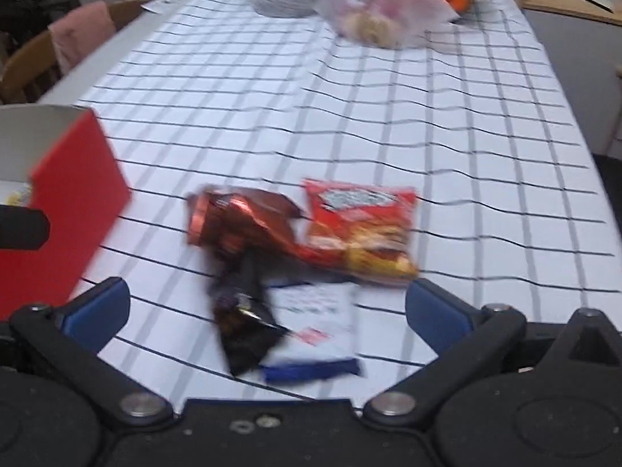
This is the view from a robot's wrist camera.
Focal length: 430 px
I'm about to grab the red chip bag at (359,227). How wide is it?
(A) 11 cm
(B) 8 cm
B
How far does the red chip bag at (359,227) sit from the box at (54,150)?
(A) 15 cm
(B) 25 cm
B
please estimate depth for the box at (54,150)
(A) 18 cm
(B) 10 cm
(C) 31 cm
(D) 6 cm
C
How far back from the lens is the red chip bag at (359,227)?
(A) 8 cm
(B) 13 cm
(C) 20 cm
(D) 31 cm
D
